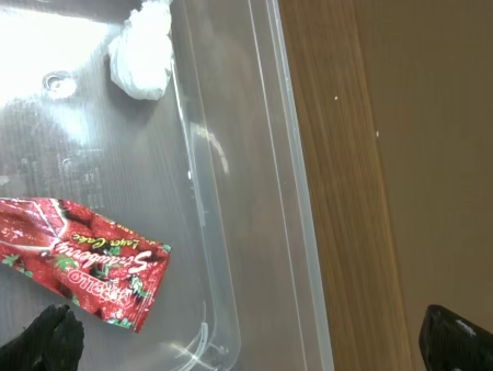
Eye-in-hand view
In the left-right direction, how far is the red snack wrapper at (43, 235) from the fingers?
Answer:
Measured sideways from the fingers, the position of the red snack wrapper at (43, 235) is 11.3 cm left.
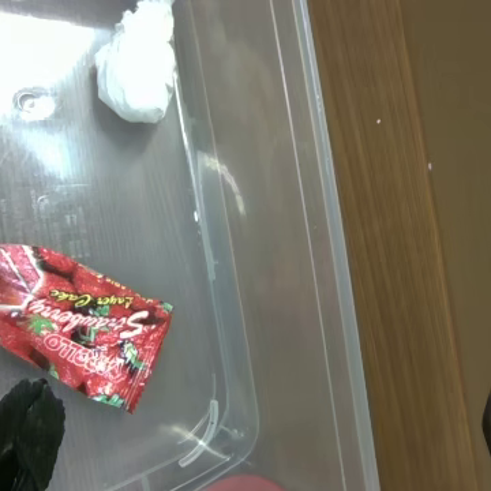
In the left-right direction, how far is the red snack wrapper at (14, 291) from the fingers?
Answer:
Measured sideways from the fingers, the position of the red snack wrapper at (14, 291) is 11.3 cm left.
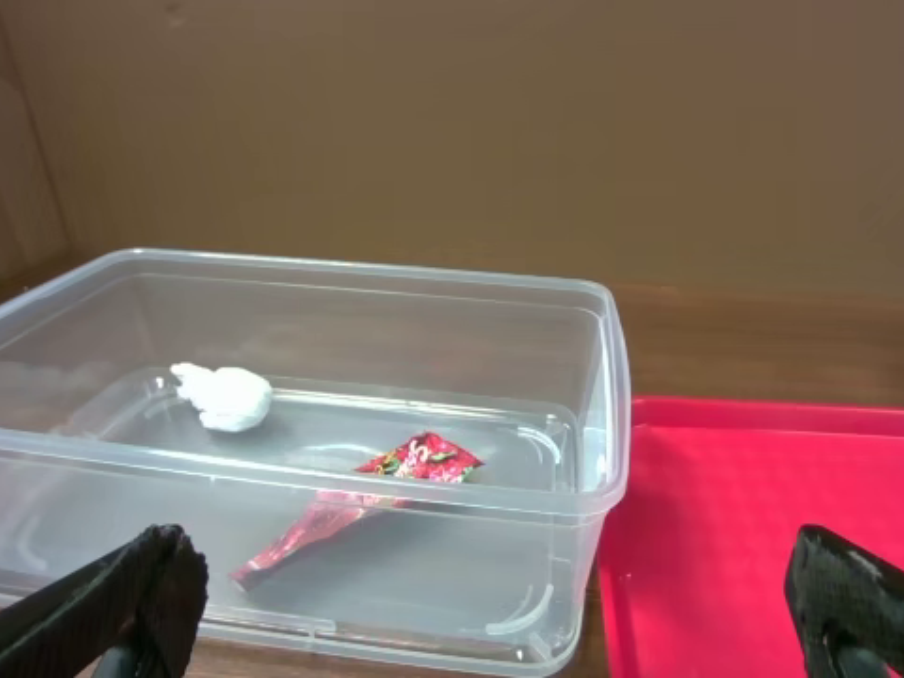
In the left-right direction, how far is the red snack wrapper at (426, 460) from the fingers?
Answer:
Measured sideways from the fingers, the position of the red snack wrapper at (426, 460) is 4.0 cm left.
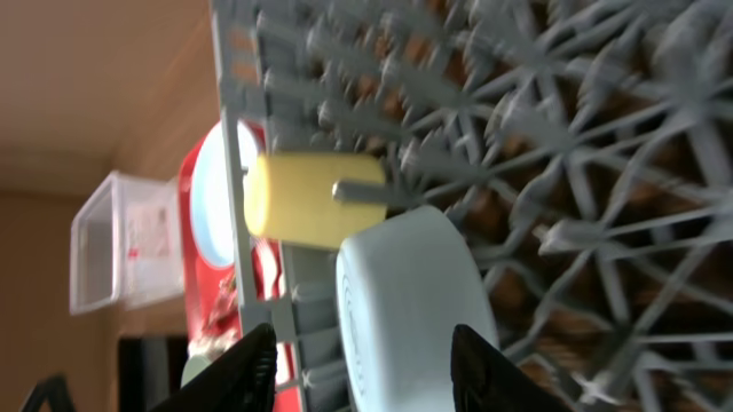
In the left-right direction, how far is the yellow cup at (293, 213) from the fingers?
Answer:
Measured sideways from the fingers, the position of the yellow cup at (293, 213) is 4.4 cm left.
